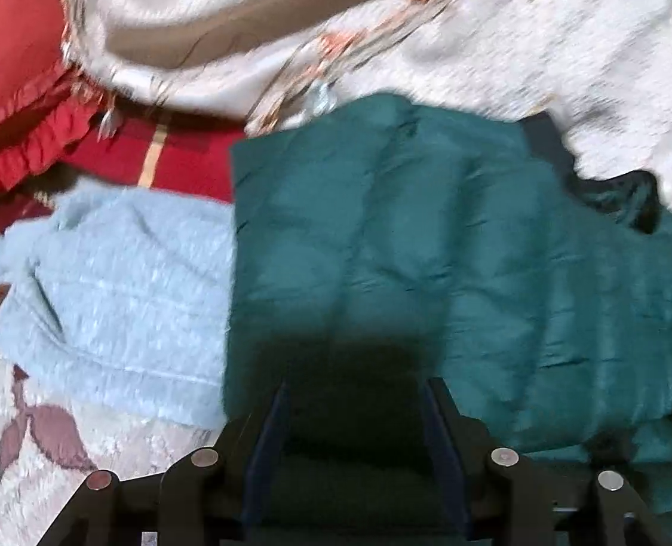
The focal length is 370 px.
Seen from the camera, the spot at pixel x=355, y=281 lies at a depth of 16.1 cm.
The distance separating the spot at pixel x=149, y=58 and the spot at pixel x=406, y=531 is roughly 36.1 cm.
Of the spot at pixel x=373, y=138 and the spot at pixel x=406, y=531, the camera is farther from the spot at pixel x=373, y=138.
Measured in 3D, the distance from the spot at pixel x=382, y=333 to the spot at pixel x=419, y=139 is 12.6 cm.
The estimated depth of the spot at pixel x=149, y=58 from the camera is 24.1 cm.
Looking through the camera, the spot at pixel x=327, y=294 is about 15.9 cm away.
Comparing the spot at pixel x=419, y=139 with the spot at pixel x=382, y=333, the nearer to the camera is the spot at pixel x=382, y=333.
